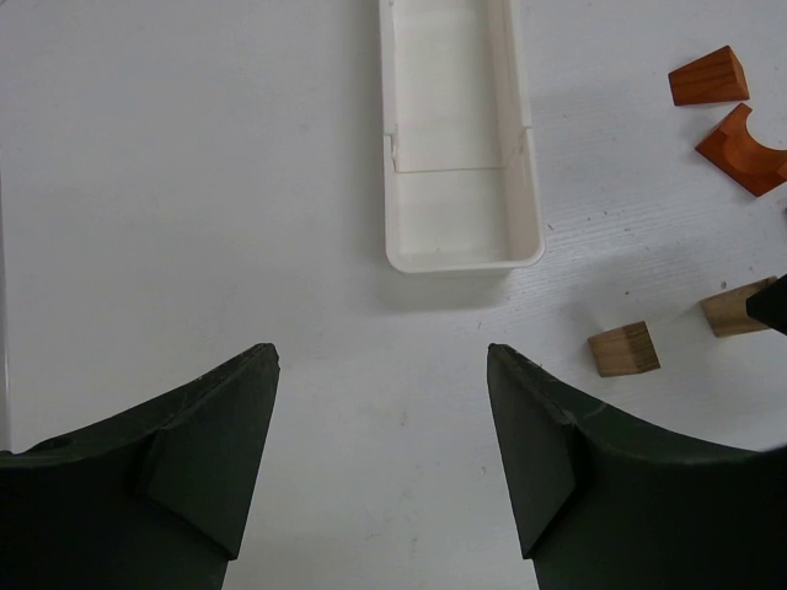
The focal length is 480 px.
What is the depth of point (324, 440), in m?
0.336
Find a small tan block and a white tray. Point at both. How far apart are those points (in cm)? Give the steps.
Small tan block: pixel (624, 350), depth: about 29.2 cm
White tray: pixel (462, 212), depth: about 36.3 cm
Gap across the image: about 13.2 cm
Depth gap = 36.3 - 29.2 = 7.1 cm
Straight-line distance = sqrt(gap across the image^2 + depth gap^2) = sqrt(13.2^2 + 7.1^2) = 15.0 cm
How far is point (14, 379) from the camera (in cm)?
35.1
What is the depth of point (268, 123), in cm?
38.4
